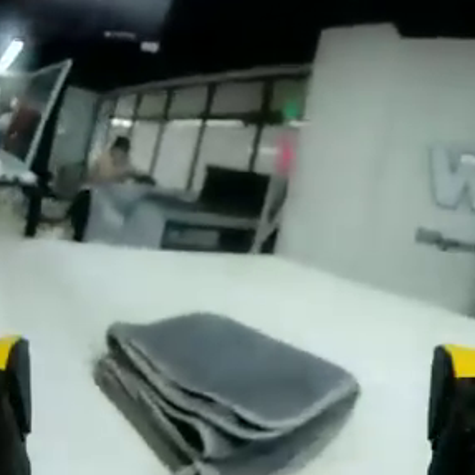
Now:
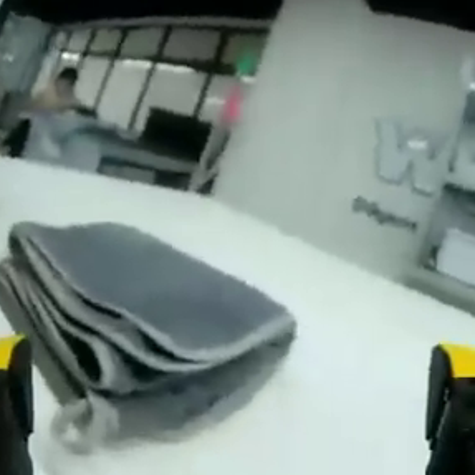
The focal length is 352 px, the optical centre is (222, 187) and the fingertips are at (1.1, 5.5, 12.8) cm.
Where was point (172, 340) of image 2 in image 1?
[256, 414]
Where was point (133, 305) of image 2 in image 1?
[221, 389]
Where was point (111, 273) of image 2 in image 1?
[201, 363]
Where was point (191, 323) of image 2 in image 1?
[270, 397]
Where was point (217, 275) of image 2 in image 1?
[290, 351]
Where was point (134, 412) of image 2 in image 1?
[232, 472]
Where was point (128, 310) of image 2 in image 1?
[218, 394]
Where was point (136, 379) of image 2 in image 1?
[231, 447]
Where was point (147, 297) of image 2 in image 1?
[232, 379]
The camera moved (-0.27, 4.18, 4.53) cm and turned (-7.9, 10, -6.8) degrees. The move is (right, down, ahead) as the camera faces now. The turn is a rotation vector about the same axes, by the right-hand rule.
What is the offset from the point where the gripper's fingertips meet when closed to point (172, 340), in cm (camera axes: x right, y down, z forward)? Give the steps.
Match in image 1: (256, 414)
Lens distortion: too large to triangulate
Depth ≈ 17.0 cm
Right of the camera ≈ -2.6 cm
Down from the camera ≈ 8.0 cm
From the fingertips = (right, down, depth) - fingertips = (-2.6, 8.0, 17.0) - (1.1, 5.5, 12.8) = (-3.7, 2.5, 4.2) cm
Would the fingertips close on that exact spot? no
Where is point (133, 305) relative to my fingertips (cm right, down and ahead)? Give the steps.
Match in image 1: (221, 389)
Lens distortion: too large to triangulate
Depth ≈ 19.1 cm
Right of the camera ≈ -5.2 cm
Down from the camera ≈ 6.8 cm
From the fingertips = (right, down, depth) - fingertips = (-5.2, 6.8, 19.1) - (1.1, 5.5, 12.8) = (-6.3, 1.3, 6.3) cm
Would the fingertips close on that exact spot? no
